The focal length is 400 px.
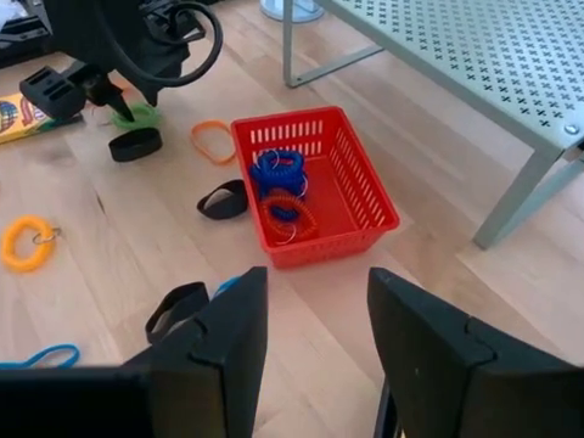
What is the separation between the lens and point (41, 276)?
334 mm

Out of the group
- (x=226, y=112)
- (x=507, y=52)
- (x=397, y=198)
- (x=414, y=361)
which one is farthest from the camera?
(x=226, y=112)

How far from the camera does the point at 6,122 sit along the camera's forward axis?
0.428 metres

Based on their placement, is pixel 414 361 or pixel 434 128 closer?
pixel 414 361

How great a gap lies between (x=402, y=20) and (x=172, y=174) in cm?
26.5

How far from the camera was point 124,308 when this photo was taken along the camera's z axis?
32.2 cm

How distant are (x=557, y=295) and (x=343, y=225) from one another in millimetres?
198

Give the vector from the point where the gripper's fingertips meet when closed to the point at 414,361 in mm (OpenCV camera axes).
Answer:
(15, 11, -31)

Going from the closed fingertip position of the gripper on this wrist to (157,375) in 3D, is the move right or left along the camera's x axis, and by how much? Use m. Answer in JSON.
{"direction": "left", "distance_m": 0.021}

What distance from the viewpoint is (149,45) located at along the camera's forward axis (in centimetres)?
33.4

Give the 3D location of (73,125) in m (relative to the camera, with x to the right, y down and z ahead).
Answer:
(-0.250, -0.106, 0.444)

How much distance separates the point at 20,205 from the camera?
37.7cm

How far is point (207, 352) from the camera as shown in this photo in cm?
6.1

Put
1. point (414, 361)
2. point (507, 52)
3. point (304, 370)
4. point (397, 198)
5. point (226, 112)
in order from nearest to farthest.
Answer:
point (414, 361) → point (304, 370) → point (507, 52) → point (397, 198) → point (226, 112)

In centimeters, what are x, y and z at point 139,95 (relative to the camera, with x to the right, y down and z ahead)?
(-18.7, -15.1, 47.8)

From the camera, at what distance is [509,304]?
0.342 m

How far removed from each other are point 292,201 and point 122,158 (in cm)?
18.9

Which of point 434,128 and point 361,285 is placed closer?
point 361,285

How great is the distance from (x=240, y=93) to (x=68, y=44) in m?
0.244

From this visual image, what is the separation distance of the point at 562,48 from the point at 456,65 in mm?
102

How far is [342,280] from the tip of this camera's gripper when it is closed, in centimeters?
24.3

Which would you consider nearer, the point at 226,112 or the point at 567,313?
the point at 567,313

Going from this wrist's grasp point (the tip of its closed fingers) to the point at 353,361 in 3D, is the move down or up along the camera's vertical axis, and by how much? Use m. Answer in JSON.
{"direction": "down", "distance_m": 0.093}

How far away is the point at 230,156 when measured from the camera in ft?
1.389

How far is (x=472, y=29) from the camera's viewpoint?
13.55 inches

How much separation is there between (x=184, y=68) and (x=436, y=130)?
331mm

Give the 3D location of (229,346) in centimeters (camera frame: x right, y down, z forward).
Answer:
(-1.0, 2.0, 6.3)
